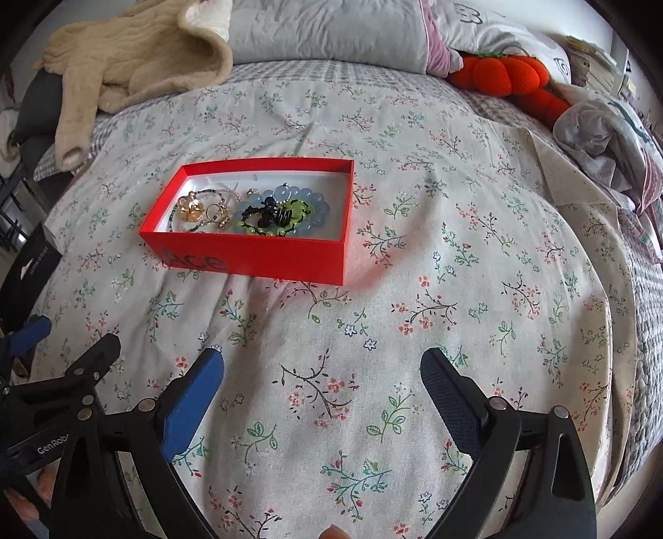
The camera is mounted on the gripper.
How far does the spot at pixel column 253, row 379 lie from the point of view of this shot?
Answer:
16.8 cm.
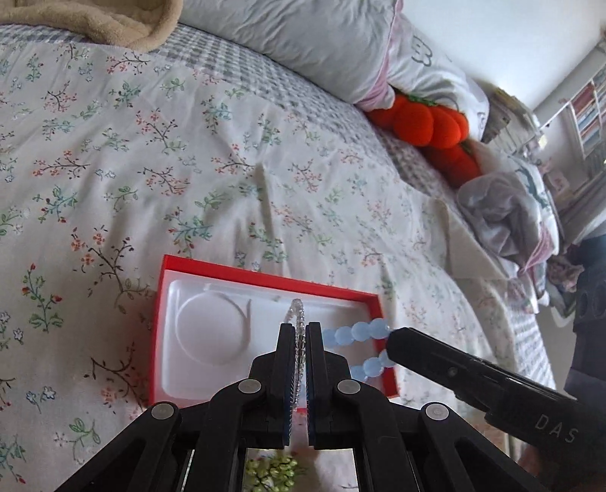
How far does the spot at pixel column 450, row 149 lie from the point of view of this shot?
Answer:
74.0 cm.
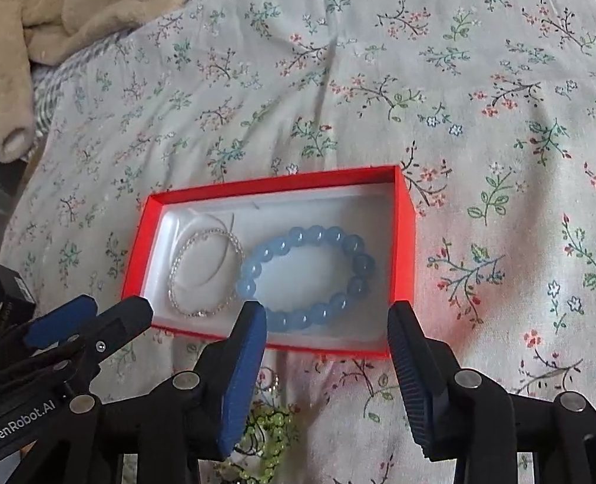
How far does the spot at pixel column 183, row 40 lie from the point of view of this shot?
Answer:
41.0 cm.
